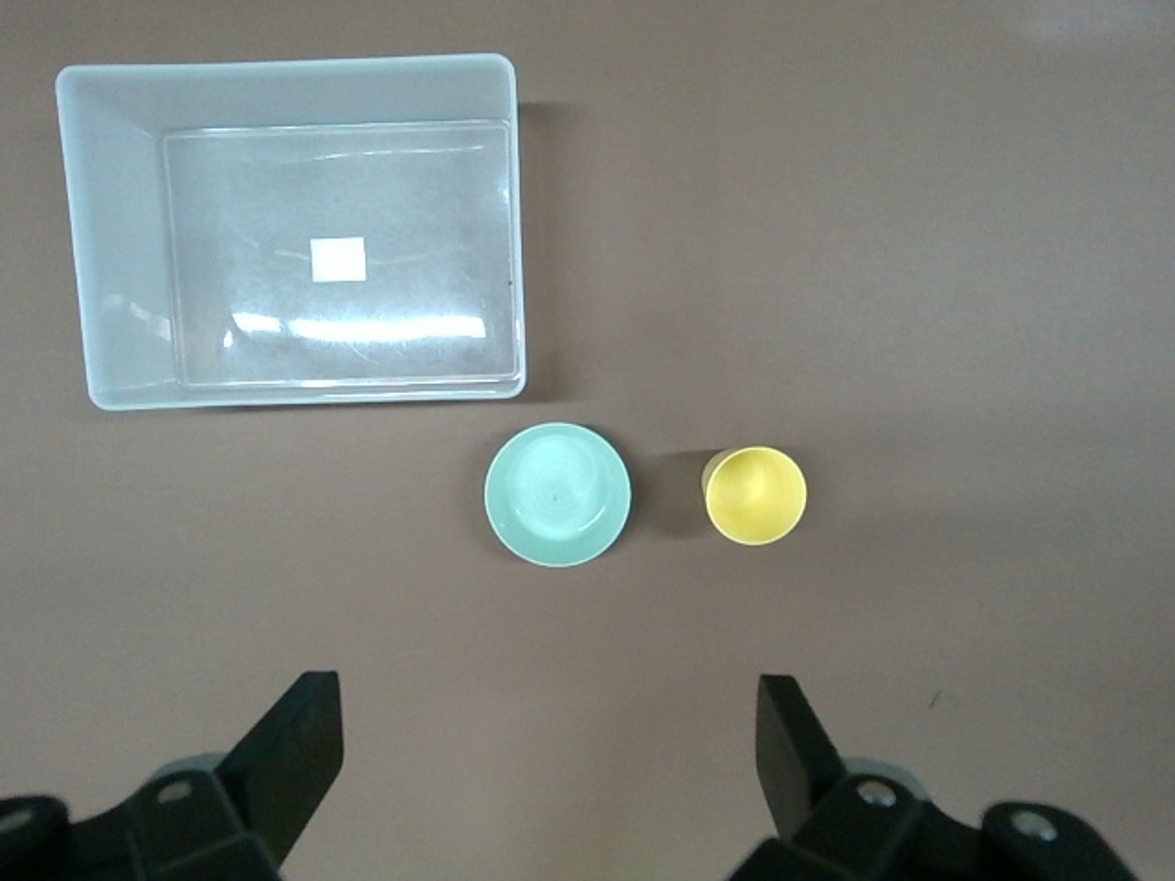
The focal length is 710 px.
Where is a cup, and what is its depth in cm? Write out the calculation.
Position in the image: (753, 485)
Opposite edges: (747, 448), (763, 544)
Apparent size = √((763 − 747)² + (544 − 448)²) = 97 px
Real size ≈ 8.2 cm
Depth = focal length × real size / apparent size = 710 × 8.2 / 97 = 60.0 cm
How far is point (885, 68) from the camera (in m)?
0.595
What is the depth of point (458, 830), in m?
0.660
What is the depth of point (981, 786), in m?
0.663
